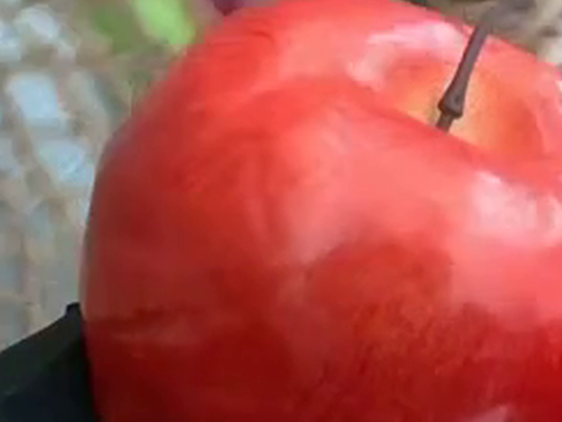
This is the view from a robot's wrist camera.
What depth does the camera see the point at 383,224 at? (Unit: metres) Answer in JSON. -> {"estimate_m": 0.076}
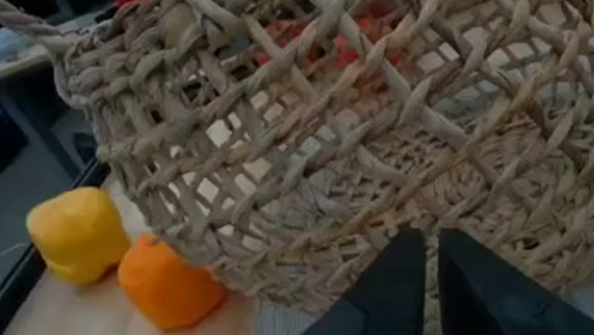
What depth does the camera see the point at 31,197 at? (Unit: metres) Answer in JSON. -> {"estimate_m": 3.368}
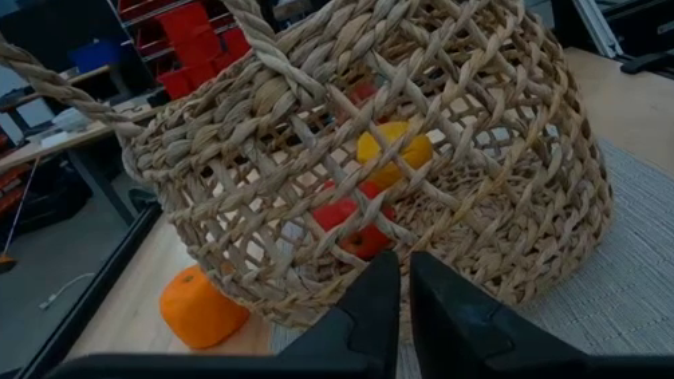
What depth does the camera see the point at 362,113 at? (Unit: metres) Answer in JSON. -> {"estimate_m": 0.172}
